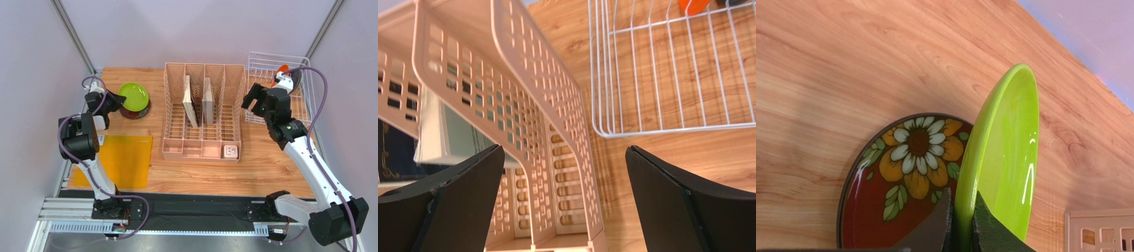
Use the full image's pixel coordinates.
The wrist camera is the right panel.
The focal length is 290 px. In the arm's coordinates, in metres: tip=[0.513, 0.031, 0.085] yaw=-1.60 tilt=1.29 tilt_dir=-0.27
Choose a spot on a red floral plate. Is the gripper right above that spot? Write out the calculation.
Red floral plate: at (901, 177)
Where the gripper would land: (902, 210)
Offset right in the picture ~ -0.004 m
Offset up in the picture ~ 0.022 m
Picture right, in the arm's axes = (cos(yaw), sin(yaw)) = (cos(-1.60), sin(-1.60)) = (-0.029, -1.000)
Picture up, in the arm's axes = (-sin(yaw), cos(yaw)) = (1.000, -0.029)
Move = offset right * picture right + offset up * picture up = -0.004 * (-0.029, -1.000) + 0.022 * (1.000, -0.029) = (0.022, 0.003) m
New position = tip + move = (0.513, 0.031) + (0.022, 0.003) = (0.535, 0.034) m
Length of the move = sqrt(0.022**2 + 0.003**2) = 0.022 m
Lined up (within 0.02 m)? 0.022 >= 0.02, so no
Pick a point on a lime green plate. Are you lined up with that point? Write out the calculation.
Lime green plate: at (1003, 164)
Where the gripper would land: (902, 210)
Offset right in the picture ~ 0.049 m
Offset up in the picture ~ 0.031 m
Picture right, in the arm's axes = (cos(yaw), sin(yaw)) = (cos(-1.60), sin(-1.60)) = (-0.029, -1.000)
Picture up, in the arm's axes = (-sin(yaw), cos(yaw)) = (1.000, -0.029)
Move = offset right * picture right + offset up * picture up = 0.049 * (-0.029, -1.000) + 0.031 * (1.000, -0.029) = (0.030, -0.050) m
New position = tip + move = (0.513, 0.031) + (0.030, -0.050) = (0.543, -0.019) m
Length of the move = sqrt(0.030**2 + (-0.050)**2) = 0.058 m
Lined up (within 0.02 m)? 0.058 >= 0.02, so no
